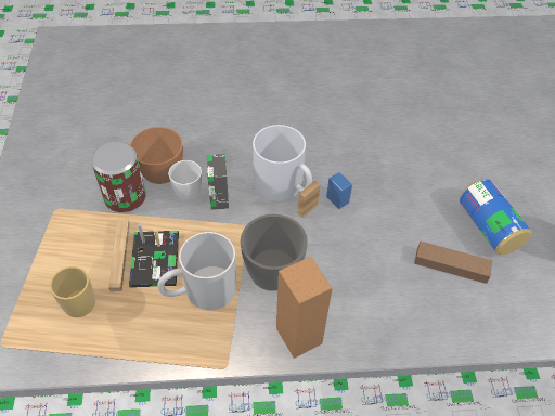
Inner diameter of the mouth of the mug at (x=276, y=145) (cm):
8.5 centimeters
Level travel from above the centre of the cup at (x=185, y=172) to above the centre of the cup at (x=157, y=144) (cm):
7.9 centimeters
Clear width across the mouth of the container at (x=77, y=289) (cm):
5.1 centimeters
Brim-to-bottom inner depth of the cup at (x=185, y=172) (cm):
5.2 centimeters
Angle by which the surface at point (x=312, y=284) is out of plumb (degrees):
90°
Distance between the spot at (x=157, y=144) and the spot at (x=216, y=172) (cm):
18.2 centimeters
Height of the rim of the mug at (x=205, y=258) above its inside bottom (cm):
9.3 centimeters
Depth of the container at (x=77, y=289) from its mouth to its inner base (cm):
6.2 centimeters
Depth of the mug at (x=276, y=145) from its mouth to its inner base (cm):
9.6 centimeters
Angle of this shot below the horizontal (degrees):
52°
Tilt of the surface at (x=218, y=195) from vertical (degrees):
0°
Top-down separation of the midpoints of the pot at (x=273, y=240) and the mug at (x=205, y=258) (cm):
10.5 centimeters
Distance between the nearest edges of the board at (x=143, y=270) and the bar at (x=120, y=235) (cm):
1.1 centimeters
